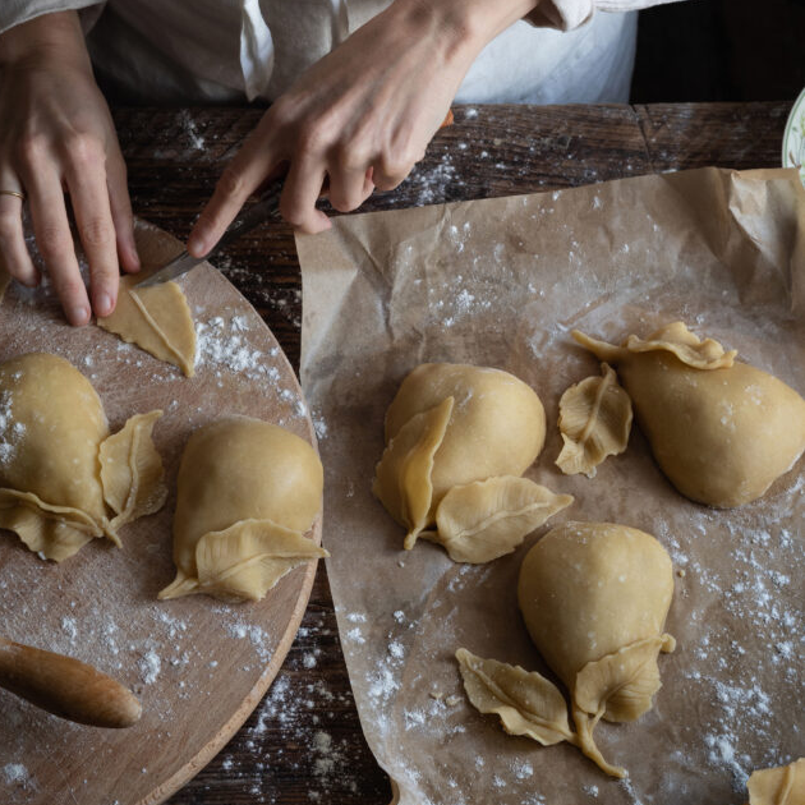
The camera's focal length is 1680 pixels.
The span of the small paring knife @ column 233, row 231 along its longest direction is 18.0 cm.
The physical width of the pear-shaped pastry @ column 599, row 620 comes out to 6.3 cm.
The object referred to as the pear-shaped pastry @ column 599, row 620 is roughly 11.3 cm long.
